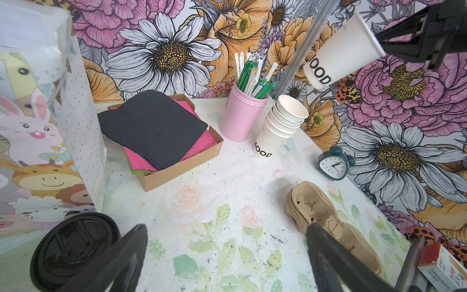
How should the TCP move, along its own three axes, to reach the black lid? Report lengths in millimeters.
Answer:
196 left, then 117 down, then 65 forward
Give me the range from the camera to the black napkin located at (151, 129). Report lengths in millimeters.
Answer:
374
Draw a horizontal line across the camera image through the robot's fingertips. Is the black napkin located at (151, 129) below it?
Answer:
no
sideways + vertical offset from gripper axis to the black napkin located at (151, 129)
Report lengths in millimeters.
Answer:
174 left, then 57 down
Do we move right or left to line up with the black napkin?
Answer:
left
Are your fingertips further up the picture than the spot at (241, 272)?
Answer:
yes
